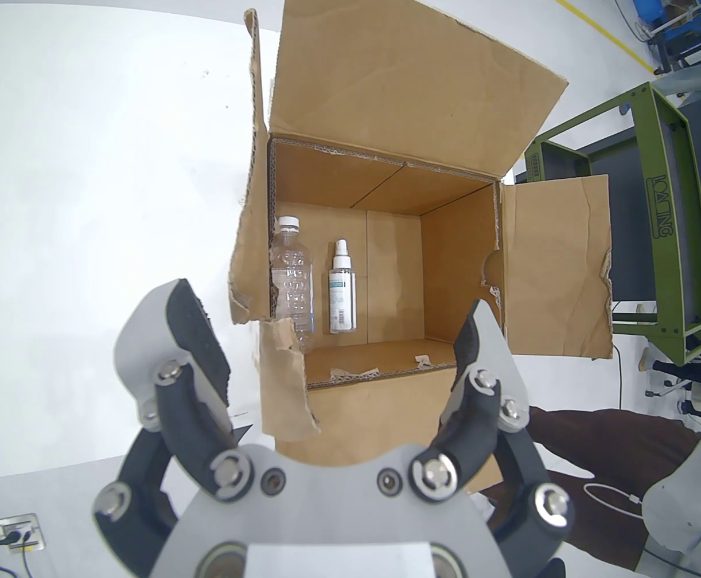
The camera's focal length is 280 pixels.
camera to pixel (x=213, y=250) distance pls
In meters, please.
0.362 metres
does pixel (x=533, y=350) exceed 0.5 metres in distance from the camera
(yes/no)
No
How far would I have to move to get from pixel (x=62, y=118) to pixel (x=213, y=250) in a straight line? In meters, please.
0.242 metres
Checking: how far is pixel (x=599, y=370) from my camera right now? In meters, please.
1.938 metres
